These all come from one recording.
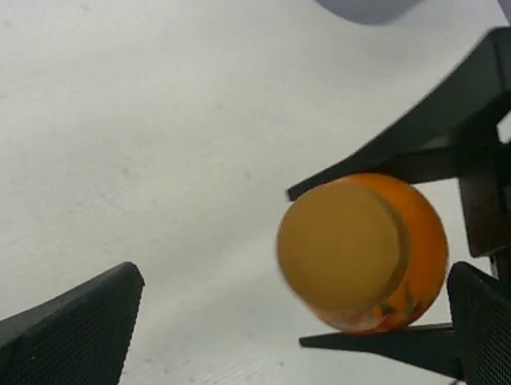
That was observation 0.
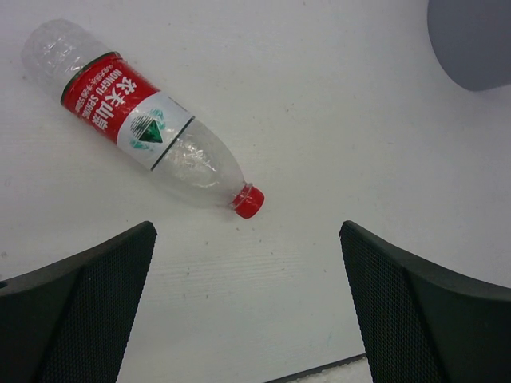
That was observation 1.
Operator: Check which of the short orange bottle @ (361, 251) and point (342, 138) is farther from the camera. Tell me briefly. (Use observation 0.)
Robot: Farther: point (342, 138)
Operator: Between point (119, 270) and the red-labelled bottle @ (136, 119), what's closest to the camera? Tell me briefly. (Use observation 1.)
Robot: Point (119, 270) is nearer.
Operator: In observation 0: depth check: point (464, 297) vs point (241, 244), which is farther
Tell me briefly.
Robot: Point (241, 244) is the more distant one.
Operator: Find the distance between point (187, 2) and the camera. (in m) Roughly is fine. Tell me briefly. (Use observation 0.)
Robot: That's 0.48 m.
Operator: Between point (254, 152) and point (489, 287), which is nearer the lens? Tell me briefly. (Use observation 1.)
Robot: That's point (489, 287).
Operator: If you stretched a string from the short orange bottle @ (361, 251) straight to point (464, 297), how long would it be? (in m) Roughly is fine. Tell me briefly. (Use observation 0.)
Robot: The distance is about 0.03 m.
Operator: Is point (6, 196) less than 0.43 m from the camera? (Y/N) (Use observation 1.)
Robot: Y
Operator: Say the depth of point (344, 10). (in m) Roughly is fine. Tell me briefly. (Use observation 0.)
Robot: 0.53 m, roughly.
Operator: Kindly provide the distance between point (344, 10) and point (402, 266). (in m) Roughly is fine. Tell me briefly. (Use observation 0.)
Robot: I get 0.44 m.
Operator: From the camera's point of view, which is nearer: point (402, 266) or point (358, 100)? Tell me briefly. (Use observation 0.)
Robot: The nearer one is point (402, 266).
